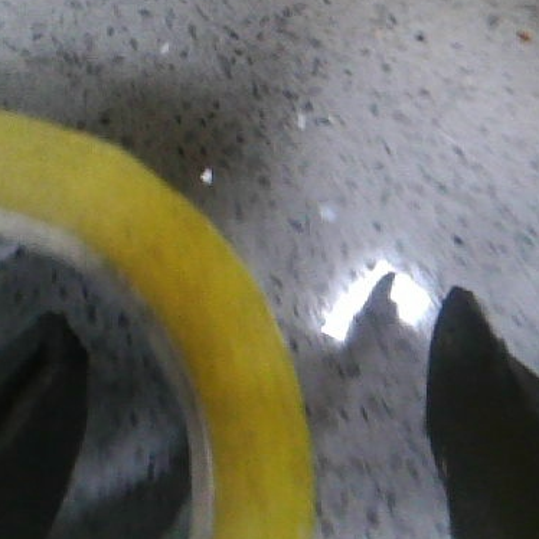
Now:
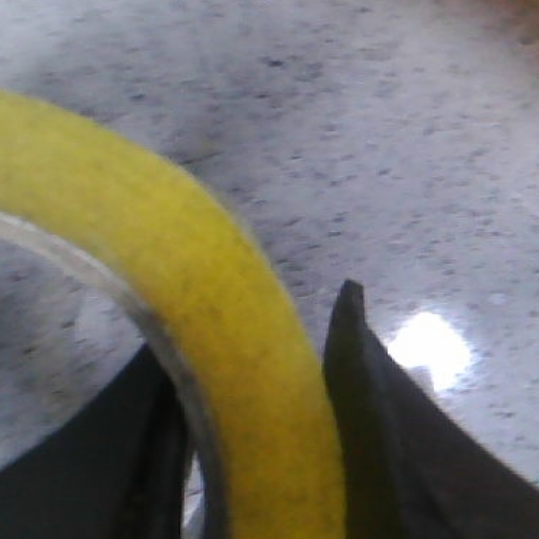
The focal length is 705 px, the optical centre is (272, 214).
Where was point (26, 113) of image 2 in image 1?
moved
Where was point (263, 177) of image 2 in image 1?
out of view
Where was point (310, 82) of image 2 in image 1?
out of view
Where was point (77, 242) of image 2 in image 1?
moved
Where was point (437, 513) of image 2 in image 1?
on the gripper
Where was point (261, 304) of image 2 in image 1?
moved
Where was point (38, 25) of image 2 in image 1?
out of view
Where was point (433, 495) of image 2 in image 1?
on the gripper
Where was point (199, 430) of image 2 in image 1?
on the gripper
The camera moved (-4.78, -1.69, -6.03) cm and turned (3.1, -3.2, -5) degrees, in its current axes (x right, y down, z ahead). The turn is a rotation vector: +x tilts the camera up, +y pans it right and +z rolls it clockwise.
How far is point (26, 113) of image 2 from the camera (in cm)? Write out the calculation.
Same point in image 1: it moved, so can't triangulate
Depth: about 9.0 cm
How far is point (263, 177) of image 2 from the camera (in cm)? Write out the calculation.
Same point in image 1: out of view, so can't triangulate
Depth: about 21.9 cm
